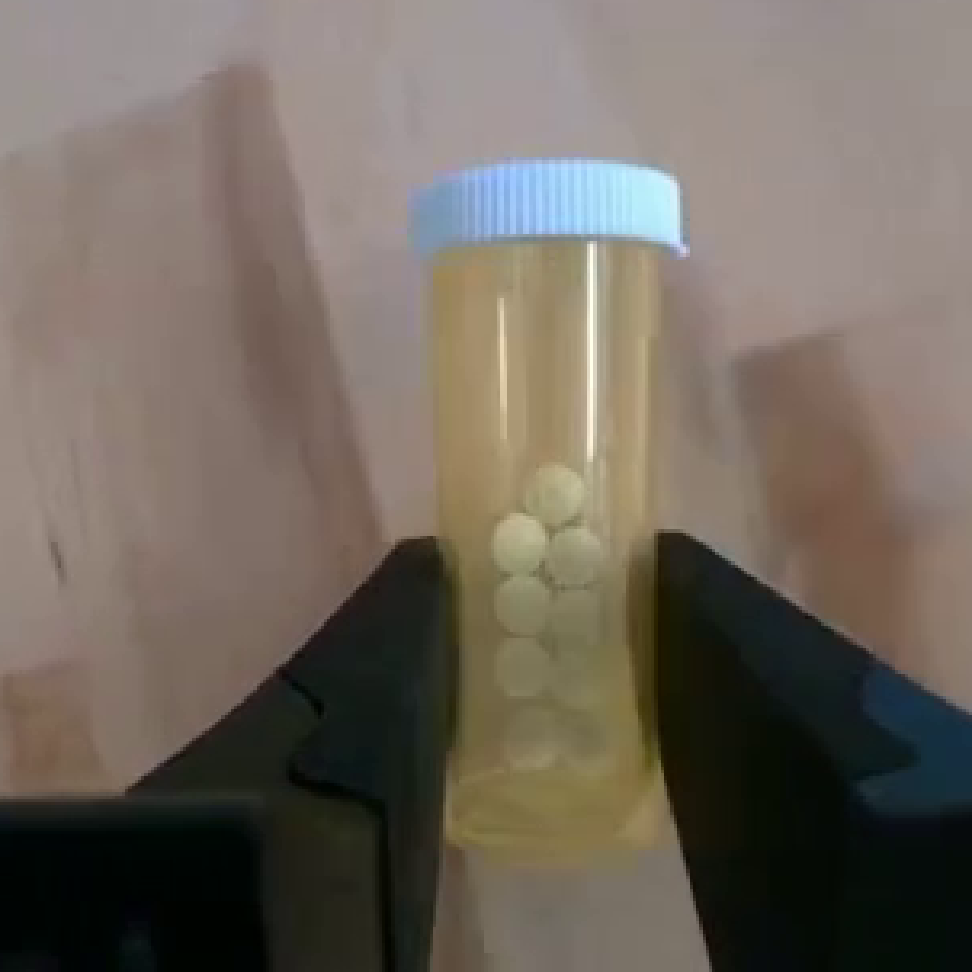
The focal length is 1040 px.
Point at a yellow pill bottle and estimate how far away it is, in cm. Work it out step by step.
Position in the image: (543, 235)
Opposite edges: (546, 162), (546, 864)
Size in pixels = 864 − 162 = 702 px
Physical size ≈ 7.5 cm
Depth = focal length × physical size ÷ size in pixels = 1040 × 7.5 ÷ 702 = 11.1 cm
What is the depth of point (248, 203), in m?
0.131
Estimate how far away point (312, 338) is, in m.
0.127
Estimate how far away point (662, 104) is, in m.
0.119
